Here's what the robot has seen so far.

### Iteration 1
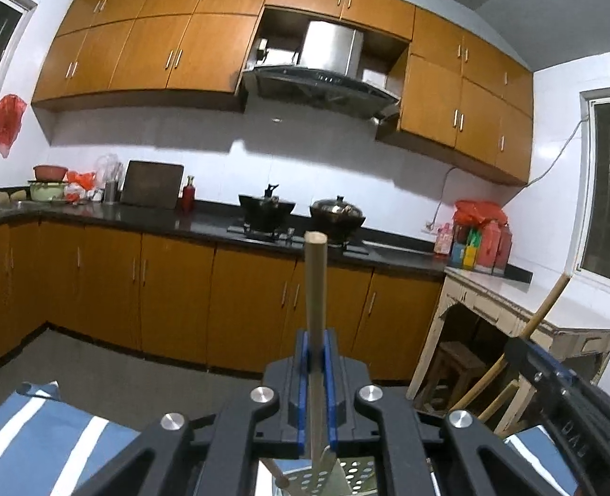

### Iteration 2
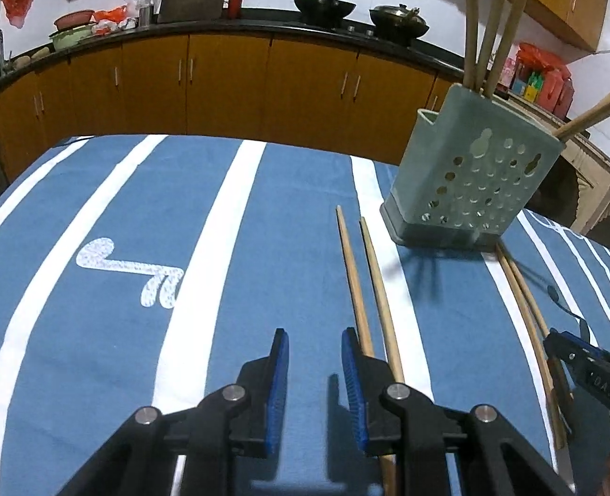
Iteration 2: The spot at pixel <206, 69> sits 1.11 metres from the camera.
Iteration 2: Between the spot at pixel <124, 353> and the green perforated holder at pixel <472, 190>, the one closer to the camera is the spot at pixel <124, 353>.
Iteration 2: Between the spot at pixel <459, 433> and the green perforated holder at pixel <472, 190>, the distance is 0.20 metres.
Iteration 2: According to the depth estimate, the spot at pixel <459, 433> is 0.06 metres from the camera.
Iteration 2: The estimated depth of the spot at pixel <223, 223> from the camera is 0.23 metres.
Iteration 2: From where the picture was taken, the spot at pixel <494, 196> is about 0.21 metres away.
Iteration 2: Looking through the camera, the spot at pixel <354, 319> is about 0.18 metres away.
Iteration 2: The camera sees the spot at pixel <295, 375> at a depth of 0.15 metres.
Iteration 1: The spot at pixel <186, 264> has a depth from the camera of 1.30 metres.
